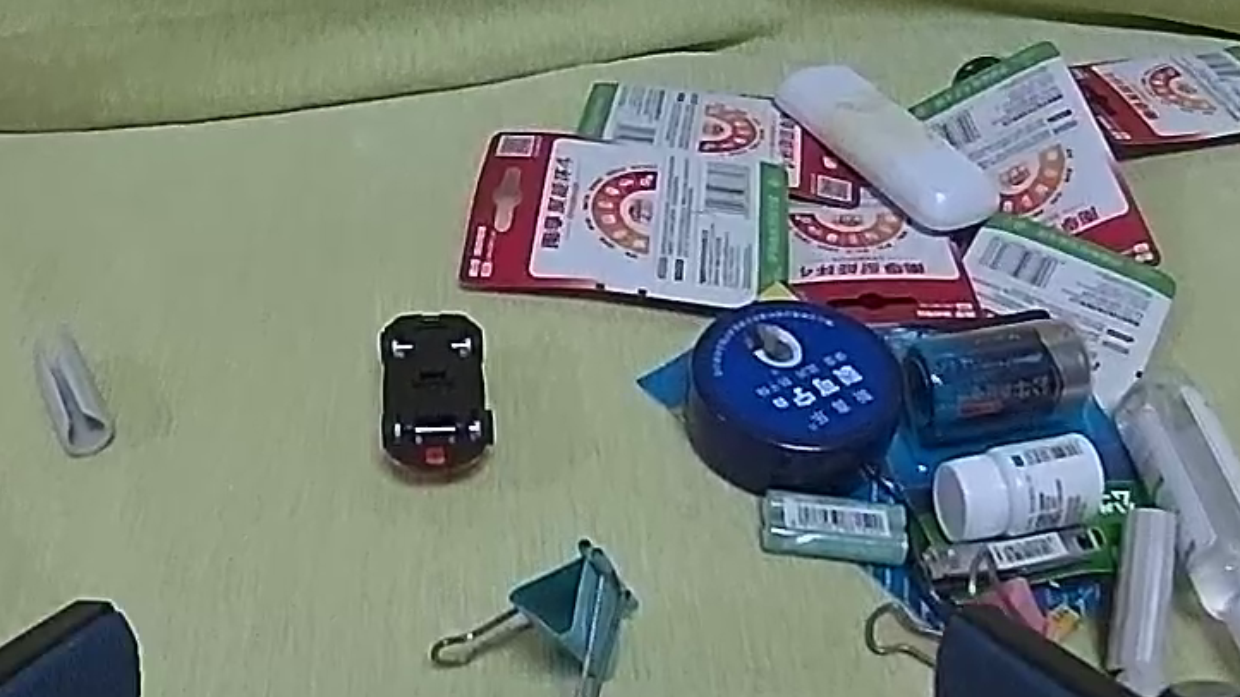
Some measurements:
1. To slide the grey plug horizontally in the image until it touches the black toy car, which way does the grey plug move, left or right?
right
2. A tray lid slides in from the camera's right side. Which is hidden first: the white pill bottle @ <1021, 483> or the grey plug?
the white pill bottle
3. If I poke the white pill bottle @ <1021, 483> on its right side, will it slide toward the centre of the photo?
yes
